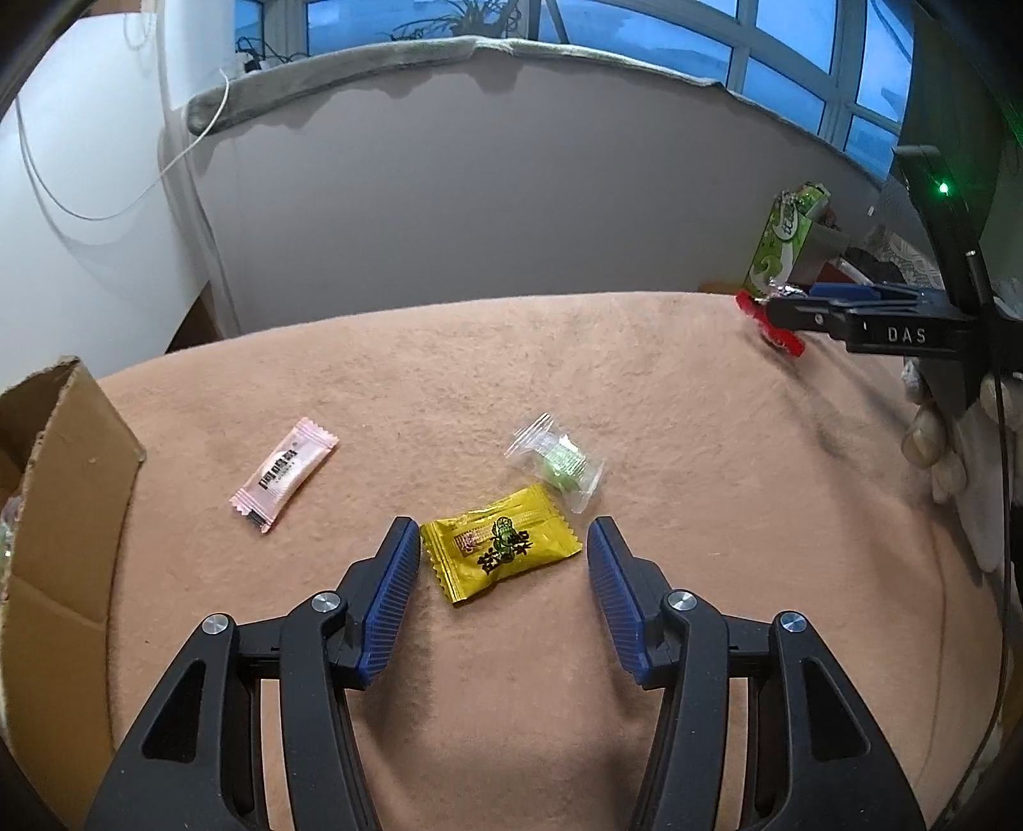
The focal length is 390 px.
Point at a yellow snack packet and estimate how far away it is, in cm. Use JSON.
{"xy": [491, 543], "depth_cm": 11.9}
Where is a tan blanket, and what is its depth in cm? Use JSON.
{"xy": [761, 477], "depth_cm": 14.8}
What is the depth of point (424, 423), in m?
0.158
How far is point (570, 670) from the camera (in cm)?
10.2
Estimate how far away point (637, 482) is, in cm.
14.5
